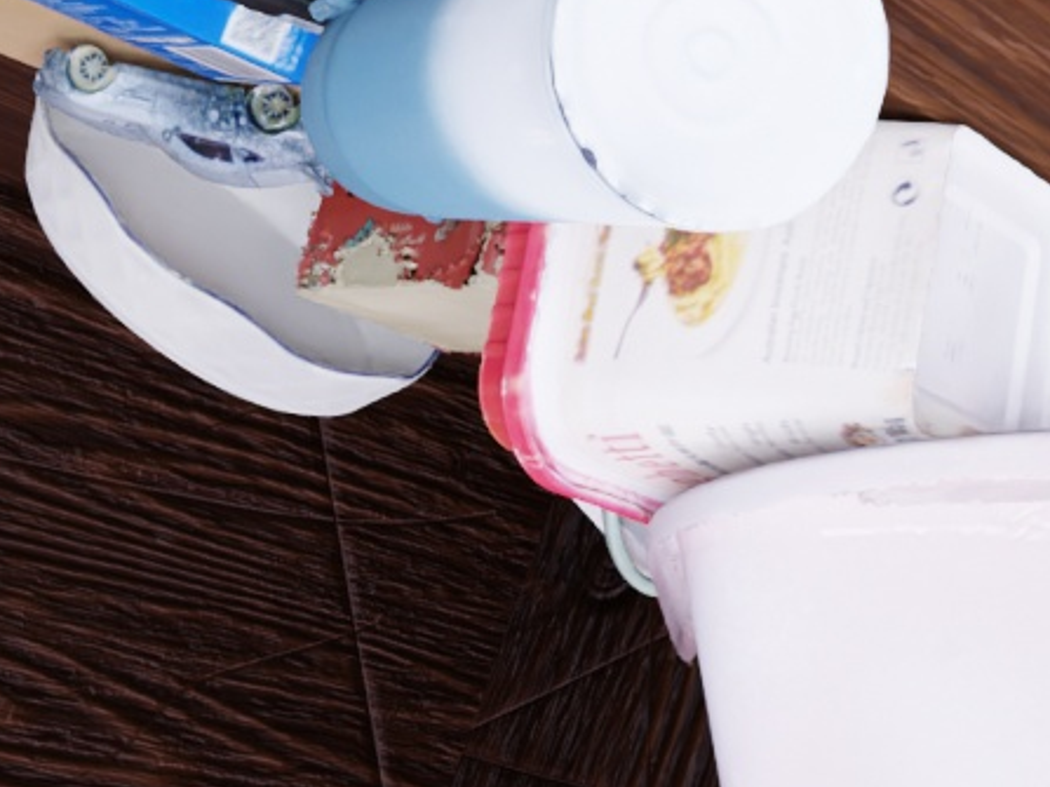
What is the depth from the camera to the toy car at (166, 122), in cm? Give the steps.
Opposite edges: (34, 90), (312, 146)
Real size across the line of sight ~ 10.6 cm
Apparent size = sqrt((312 - 34)**2 + (146 - 90)**2) = 284 px
Focal length ~ 2160 px
Depth = focal length * real size / apparent size = 2160 * 10.6 / 284 = 80.6 cm
